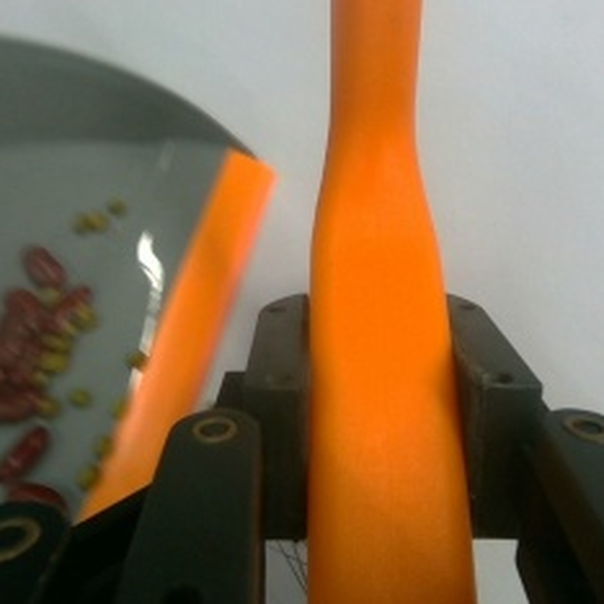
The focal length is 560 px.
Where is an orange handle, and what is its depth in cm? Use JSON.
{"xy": [391, 551], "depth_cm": 7.1}
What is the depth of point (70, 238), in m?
0.175
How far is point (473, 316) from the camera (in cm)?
9.9
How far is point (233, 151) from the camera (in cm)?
19.3
